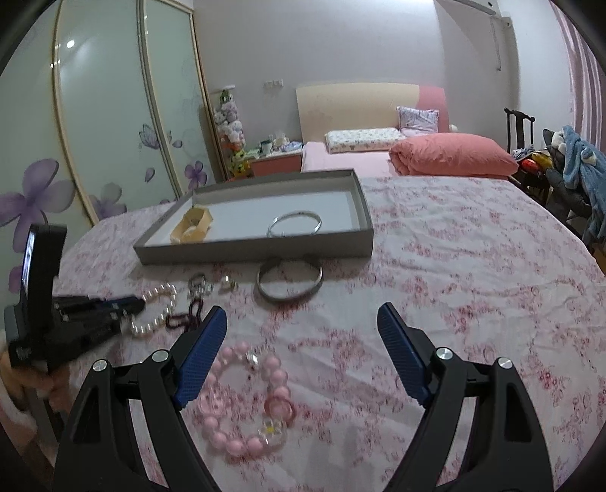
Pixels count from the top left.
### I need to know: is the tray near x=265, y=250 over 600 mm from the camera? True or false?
false

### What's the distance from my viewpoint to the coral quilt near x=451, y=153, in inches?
37 in

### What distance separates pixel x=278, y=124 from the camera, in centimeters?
202 cm

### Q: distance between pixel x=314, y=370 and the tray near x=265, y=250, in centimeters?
14 cm

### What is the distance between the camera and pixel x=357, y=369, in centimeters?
15 cm

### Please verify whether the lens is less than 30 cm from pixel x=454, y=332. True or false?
true

